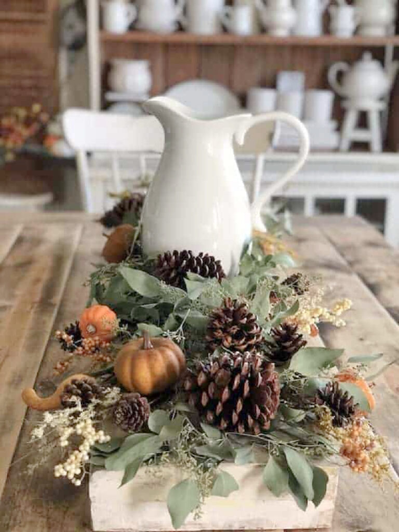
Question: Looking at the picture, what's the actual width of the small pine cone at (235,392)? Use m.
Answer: About 0.10 m.

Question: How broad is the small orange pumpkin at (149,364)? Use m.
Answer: About 0.08 m.

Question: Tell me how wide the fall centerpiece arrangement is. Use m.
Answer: About 0.39 m.

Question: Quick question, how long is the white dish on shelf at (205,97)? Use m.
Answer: About 0.25 m.

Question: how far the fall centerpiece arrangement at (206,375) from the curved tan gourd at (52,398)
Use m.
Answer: About 0.20 m.

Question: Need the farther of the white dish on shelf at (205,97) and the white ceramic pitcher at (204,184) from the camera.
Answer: The white dish on shelf.

